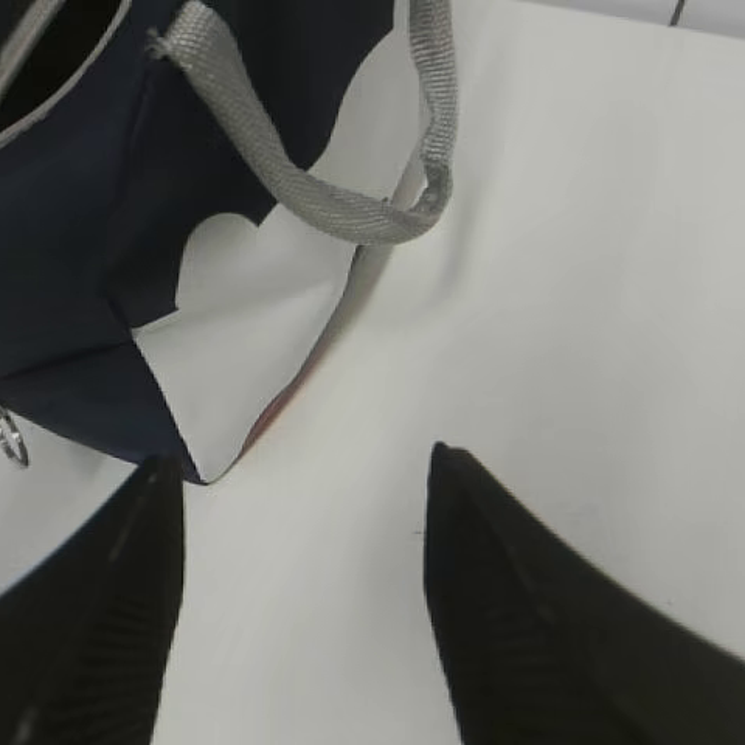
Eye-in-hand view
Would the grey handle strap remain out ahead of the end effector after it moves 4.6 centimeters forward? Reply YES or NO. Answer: YES
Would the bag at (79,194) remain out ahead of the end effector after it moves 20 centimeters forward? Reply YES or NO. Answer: NO
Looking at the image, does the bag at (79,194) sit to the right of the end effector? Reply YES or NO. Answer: NO
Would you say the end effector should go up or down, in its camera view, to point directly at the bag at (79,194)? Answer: Move the hand up.
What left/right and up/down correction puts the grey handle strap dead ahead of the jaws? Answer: Translate 2.3 centimeters to the left and 6.2 centimeters up.
